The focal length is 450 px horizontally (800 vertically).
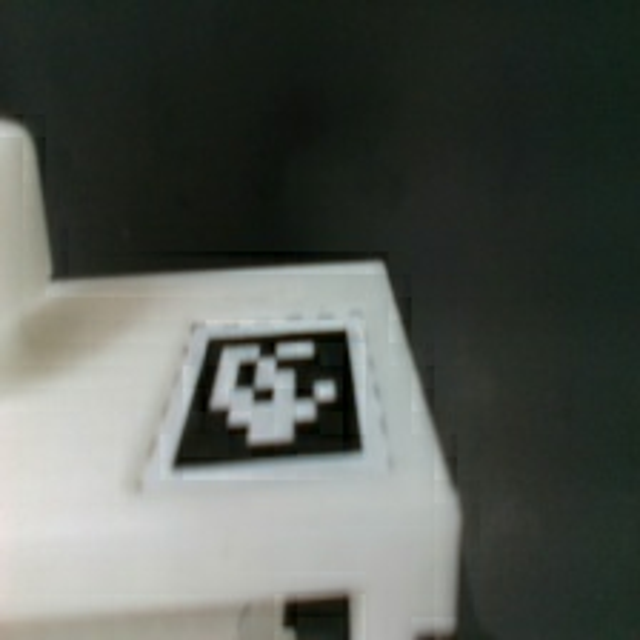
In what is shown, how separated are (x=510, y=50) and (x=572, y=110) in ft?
0.069

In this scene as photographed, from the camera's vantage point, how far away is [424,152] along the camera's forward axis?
0.411ft

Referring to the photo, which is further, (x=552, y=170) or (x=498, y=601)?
(x=498, y=601)

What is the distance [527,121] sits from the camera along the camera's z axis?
125 millimetres

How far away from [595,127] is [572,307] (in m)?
0.030

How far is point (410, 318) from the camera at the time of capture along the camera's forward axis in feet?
0.445

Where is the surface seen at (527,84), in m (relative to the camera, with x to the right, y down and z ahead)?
(0.055, -0.035, 0.123)

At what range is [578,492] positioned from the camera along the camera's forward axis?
5.94 inches

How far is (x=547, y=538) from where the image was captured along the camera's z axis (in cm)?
15.4

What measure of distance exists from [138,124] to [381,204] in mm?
67

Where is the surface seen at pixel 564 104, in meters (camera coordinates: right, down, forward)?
(0.066, -0.033, 0.124)

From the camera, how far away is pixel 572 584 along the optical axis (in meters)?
0.159

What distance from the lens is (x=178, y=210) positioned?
0.413 feet

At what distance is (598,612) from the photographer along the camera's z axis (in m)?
0.162

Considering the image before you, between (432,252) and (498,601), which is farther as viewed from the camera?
(498,601)

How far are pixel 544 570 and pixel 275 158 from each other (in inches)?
4.75

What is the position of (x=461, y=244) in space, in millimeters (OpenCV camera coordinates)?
(40, -12, 131)

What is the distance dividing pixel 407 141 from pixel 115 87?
0.078 metres

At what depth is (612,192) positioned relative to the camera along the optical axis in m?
0.130

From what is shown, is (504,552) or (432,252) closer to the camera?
(432,252)
